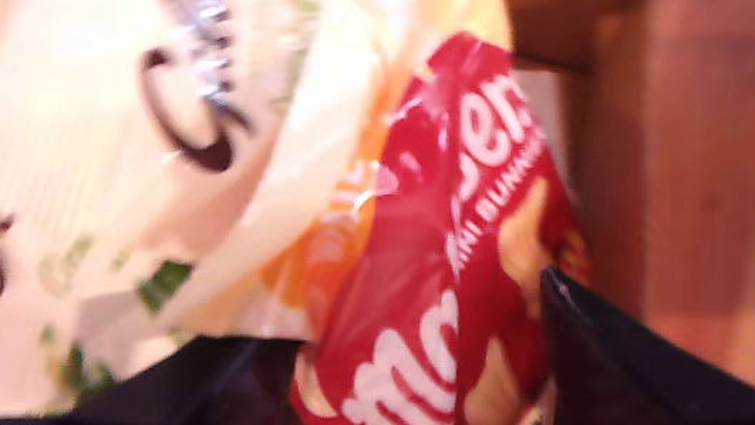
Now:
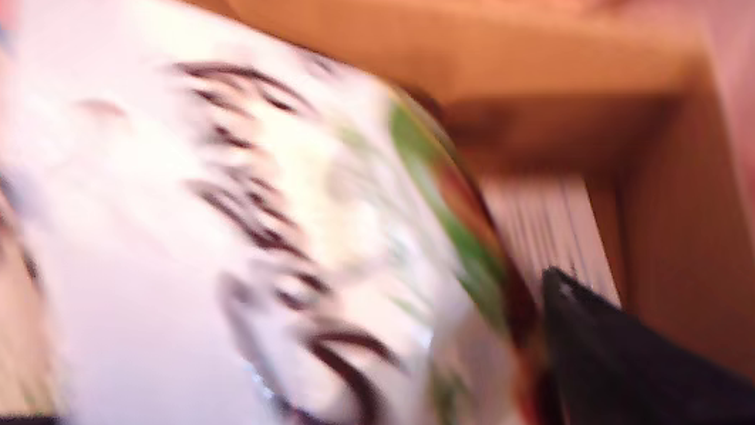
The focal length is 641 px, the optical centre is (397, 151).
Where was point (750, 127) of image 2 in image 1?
out of view
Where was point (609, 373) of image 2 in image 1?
on the gripper
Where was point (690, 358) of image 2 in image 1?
on the gripper
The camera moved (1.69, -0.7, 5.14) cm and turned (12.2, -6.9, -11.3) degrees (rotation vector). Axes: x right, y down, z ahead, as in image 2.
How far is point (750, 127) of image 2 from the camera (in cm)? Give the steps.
Same point in image 1: out of view, so can't triangulate
Estimated depth ~ 23.7 cm
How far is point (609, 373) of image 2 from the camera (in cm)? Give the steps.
Same point in image 1: it moves with the camera, so can't triangulate
Estimated depth ~ 9.8 cm
